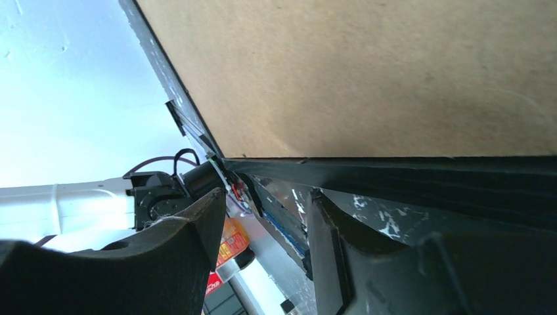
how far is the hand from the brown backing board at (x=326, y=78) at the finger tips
3 inches in a straight line.
